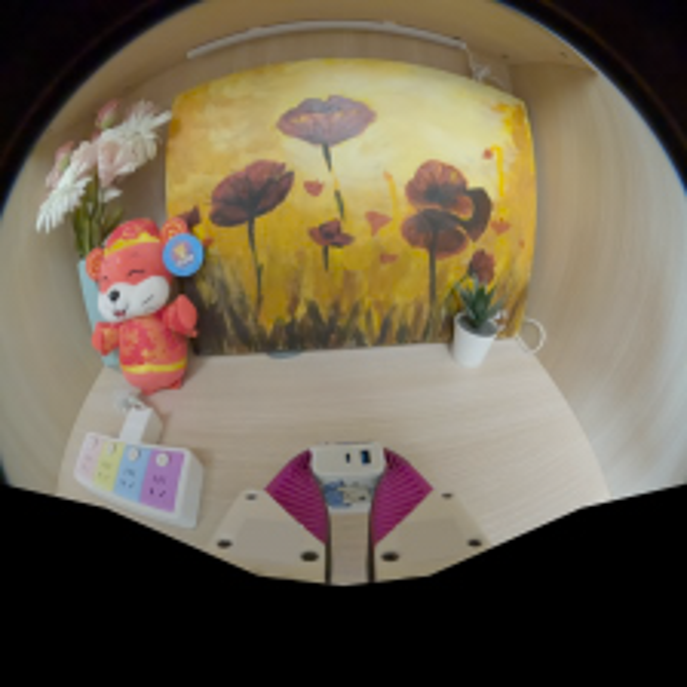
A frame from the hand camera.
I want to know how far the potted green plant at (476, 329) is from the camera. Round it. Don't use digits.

thirty-one centimetres

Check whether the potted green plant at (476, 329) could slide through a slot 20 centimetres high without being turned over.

yes

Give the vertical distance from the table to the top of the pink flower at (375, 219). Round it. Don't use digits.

seventeen centimetres

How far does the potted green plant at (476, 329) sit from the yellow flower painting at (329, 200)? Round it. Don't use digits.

twenty-four centimetres

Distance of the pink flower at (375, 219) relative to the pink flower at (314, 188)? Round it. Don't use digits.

eight centimetres

